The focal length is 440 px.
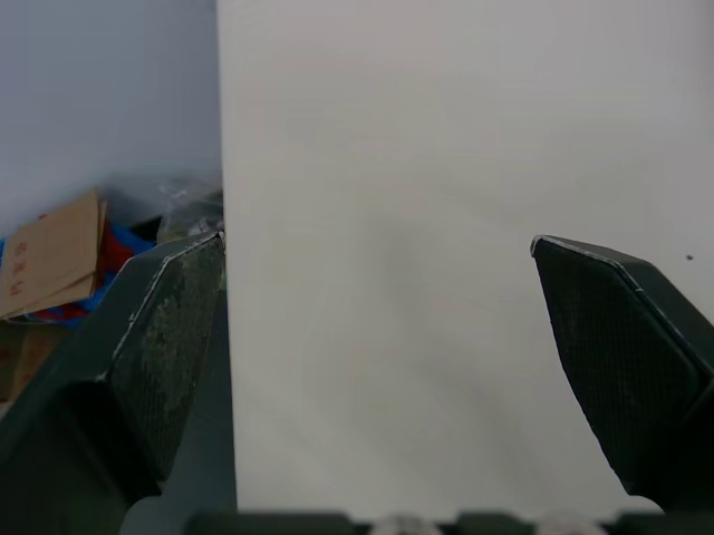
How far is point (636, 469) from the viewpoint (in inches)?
2.55

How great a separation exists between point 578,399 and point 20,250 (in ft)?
3.395

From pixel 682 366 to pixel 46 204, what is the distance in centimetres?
104.8

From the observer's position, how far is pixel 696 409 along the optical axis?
0.057 meters

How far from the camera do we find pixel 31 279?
82.2cm

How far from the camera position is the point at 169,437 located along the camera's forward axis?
69 millimetres

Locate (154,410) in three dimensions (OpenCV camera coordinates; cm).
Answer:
(-3.0, 2.1, 6.4)

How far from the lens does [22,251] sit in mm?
842

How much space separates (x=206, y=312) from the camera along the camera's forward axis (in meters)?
0.087

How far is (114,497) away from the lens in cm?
6.2

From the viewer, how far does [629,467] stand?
6.6 centimetres

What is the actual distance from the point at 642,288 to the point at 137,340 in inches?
2.99

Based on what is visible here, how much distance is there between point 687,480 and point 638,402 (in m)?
0.011

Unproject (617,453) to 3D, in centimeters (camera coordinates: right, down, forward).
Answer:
(4.2, 3.0, 6.9)

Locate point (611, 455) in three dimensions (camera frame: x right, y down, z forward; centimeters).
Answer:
(4.2, 3.1, 7.0)

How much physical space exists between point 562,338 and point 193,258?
73 millimetres

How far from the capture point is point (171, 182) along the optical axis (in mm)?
856
